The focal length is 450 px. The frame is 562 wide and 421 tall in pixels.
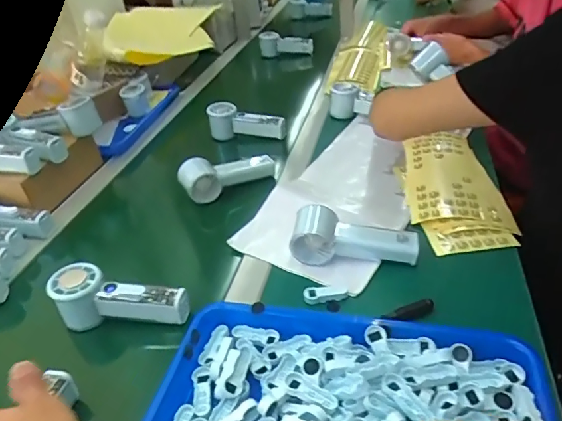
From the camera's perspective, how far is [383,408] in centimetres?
36.9

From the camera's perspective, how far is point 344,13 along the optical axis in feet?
3.82

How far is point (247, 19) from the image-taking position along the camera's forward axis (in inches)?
50.27

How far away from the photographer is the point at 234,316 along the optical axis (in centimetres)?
48.0

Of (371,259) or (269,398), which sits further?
(371,259)

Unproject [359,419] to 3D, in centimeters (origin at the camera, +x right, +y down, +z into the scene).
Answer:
(6.4, 17.1, 36.9)

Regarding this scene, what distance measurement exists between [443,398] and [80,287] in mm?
381

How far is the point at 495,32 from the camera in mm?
1218

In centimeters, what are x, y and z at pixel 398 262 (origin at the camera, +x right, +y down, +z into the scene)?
(14.2, 6.3, 54.7)

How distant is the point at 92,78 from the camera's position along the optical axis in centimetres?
88.0

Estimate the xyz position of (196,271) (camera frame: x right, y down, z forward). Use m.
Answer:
(-0.259, 0.190, 1.389)

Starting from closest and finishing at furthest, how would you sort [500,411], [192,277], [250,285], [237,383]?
1. [500,411]
2. [237,383]
3. [250,285]
4. [192,277]

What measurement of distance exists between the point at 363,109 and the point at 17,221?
60.7cm

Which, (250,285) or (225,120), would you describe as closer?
(250,285)

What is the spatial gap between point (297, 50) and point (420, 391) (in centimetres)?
95.8

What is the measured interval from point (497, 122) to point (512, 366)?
254 mm

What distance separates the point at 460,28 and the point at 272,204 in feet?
2.39

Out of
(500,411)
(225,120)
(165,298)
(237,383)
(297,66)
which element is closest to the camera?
(500,411)

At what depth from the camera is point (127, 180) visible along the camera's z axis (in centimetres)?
108.1

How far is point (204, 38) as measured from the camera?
1.03m

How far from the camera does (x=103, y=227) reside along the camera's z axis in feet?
2.74

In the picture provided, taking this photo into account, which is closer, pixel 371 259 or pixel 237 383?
pixel 237 383

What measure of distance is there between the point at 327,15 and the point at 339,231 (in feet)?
3.13
